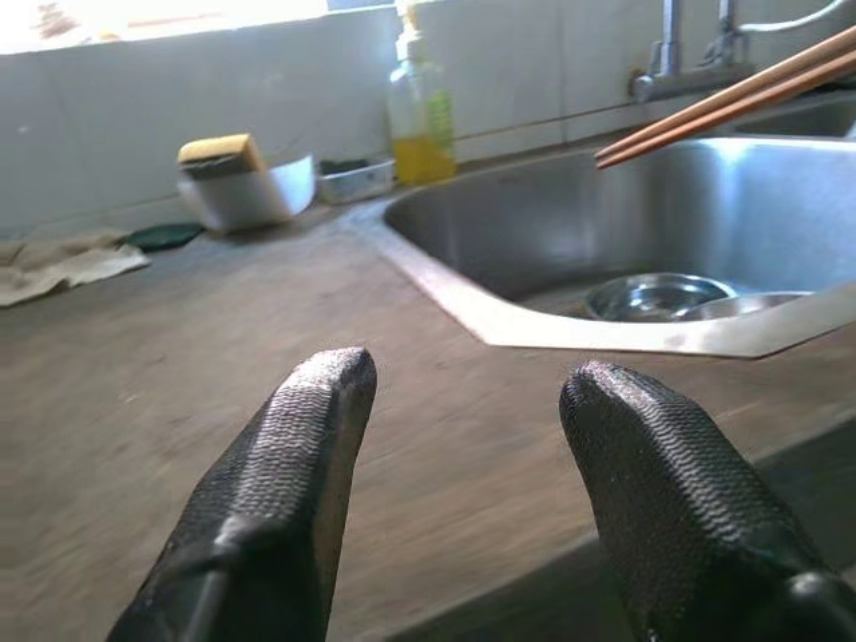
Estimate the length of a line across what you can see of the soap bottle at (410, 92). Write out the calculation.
True size ≈ 6.4 cm
Endpoints: (387, 95), (446, 88)
Apparent size = √((446 − 387)² + (95 − 88)²) = 59 px
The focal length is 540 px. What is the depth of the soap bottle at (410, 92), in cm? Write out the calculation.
Distance = focal length × true size ÷ apparent size = 540 × 6.4 ÷ 59 = 58.6 cm
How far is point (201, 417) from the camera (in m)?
0.218
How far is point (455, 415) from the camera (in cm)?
19.0
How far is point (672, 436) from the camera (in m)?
0.070
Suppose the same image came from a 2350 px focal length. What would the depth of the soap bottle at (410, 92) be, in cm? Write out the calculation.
Distance = focal length × true size ÷ apparent size = 2350 × 6.4 ÷ 59 = 254.9 cm
